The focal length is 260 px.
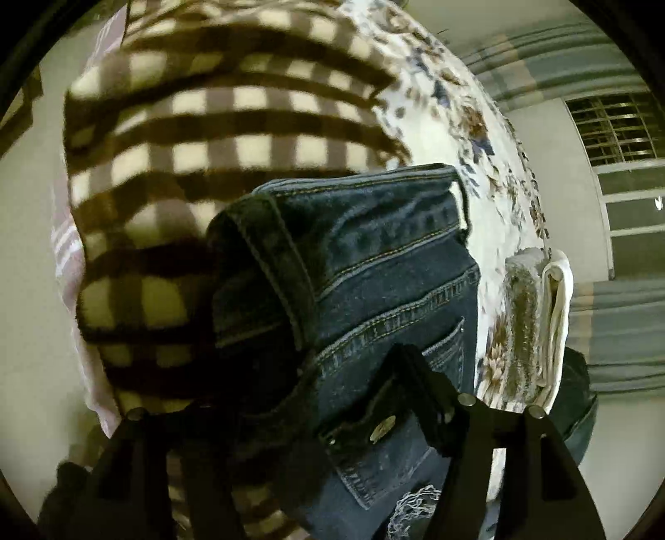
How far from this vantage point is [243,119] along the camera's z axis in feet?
0.30

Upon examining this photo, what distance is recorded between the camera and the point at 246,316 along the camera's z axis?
0.08 metres

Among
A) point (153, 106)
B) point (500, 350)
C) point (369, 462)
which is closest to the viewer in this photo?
point (153, 106)

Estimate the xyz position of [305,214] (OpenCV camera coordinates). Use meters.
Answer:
(-0.010, -0.022, 0.082)

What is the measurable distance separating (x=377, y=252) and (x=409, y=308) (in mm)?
31

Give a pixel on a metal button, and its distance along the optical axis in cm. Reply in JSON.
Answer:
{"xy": [382, 425], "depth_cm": 10.9}

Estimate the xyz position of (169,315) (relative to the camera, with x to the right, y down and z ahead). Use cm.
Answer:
(-6.1, 1.3, 8.0)

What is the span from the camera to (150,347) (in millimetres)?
77

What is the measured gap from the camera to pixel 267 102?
10.0 cm

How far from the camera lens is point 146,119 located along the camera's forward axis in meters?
0.07

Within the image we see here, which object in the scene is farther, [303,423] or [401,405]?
[401,405]

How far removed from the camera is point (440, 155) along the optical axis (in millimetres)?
225

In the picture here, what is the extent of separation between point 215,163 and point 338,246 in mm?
61

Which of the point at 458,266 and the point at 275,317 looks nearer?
the point at 275,317

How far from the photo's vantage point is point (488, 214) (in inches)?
13.15

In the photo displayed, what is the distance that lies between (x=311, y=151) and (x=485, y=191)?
1.139 ft

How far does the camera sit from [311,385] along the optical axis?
0.270 feet

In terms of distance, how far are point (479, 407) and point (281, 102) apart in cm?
15.8

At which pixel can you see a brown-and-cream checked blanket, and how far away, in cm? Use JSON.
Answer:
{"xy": [216, 125], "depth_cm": 8.5}
